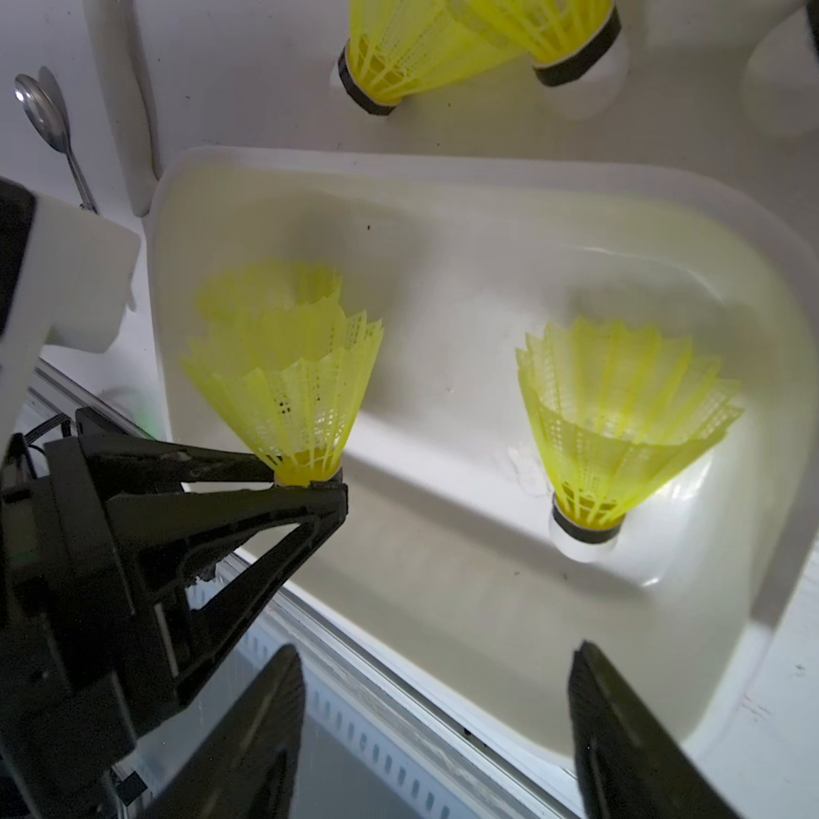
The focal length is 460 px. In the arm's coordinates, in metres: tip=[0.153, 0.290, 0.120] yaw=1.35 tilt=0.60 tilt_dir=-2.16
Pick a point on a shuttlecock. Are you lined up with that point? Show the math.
Shuttlecock: at (615, 450)
Where the gripper would land, going straight down: (558, 504)
Error right in the picture ≈ 0.018 m
Error up in the picture ≈ 0.024 m
Picture right, in the arm's axes = (cos(yaw), sin(yaw)) = (cos(1.35), sin(1.35)) = (0.219, 0.976)
Picture up, in the arm's axes = (-sin(yaw), cos(yaw)) = (-0.976, 0.219)
Move = error right * picture right + error up * picture up = 0.018 * (0.219, 0.976) + 0.024 * (-0.976, 0.219) = (-0.019, 0.023) m
Goal = tip + move = (0.153, 0.290) + (-0.019, 0.023) = (0.134, 0.313) m
Distance to move = sqrt((-0.019)^2 + 0.023^2) = 0.030 m
Lined up (within 0.02 m)? 0.030 >= 0.02, so no
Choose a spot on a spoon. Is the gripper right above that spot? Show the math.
Spoon: at (41, 109)
Where the gripper would land, going straight down: (558, 504)
Error right in the picture ≈ -0.384 m
Error up in the picture ≈ 0.179 m
Picture right, in the arm's axes = (cos(yaw), sin(yaw)) = (cos(1.35), sin(1.35)) = (0.219, 0.976)
Picture up, in the arm's axes = (-sin(yaw), cos(yaw)) = (-0.976, 0.219)
Move = error right * picture right + error up * picture up = -0.384 * (0.219, 0.976) + 0.179 * (-0.976, 0.219) = (-0.259, -0.336) m
Goal = tip + move = (0.153, 0.290) + (-0.259, -0.336) = (-0.106, -0.046) m
Distance to move = sqrt((-0.259)^2 + (-0.336)^2) = 0.424 m
Lined up (within 0.02 m)? 0.424 >= 0.02, so no
